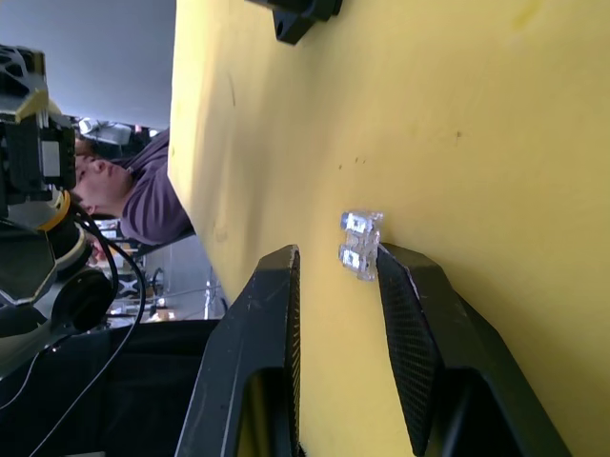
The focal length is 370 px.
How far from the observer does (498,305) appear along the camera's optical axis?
0.235ft

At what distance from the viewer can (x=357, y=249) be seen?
0.104 meters

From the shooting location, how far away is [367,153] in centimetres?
10.7

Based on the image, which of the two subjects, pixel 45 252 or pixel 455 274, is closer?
pixel 455 274

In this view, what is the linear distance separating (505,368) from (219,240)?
211 mm

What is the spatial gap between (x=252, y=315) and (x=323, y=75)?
0.306ft

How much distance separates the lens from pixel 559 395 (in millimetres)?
64

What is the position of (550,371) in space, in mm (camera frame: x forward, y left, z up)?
(65, -43, -26)

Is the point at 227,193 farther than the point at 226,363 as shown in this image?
Yes

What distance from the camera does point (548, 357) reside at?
0.065 metres

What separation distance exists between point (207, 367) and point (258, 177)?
0.432 feet

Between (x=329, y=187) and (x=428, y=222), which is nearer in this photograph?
(x=428, y=222)

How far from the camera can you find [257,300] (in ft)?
0.230

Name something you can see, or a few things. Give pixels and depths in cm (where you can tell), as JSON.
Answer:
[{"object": "clear small fuse", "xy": [361, 244]}, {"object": "person", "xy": [133, 195], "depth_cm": 107.7}]

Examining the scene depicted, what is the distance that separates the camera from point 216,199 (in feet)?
0.851

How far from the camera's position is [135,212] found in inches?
41.36

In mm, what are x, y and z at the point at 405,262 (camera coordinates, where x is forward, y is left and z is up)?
(83, -22, -8)

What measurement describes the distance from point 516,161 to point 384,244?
0.130ft
